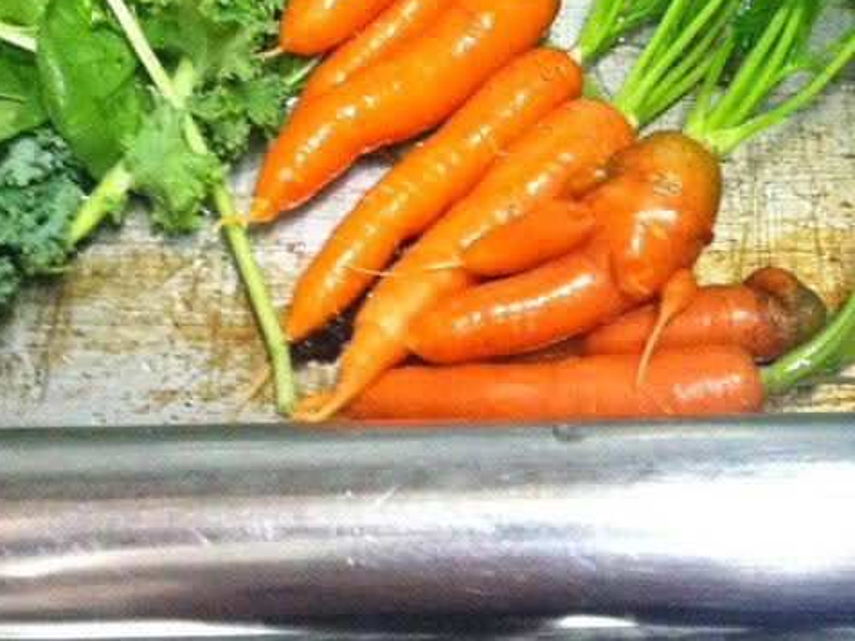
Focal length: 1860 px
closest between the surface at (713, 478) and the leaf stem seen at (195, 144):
The surface at (713, 478).
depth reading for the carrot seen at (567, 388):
63.1cm.
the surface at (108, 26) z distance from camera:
64.4cm.
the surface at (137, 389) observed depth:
64.2cm.
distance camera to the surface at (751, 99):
68.4cm.
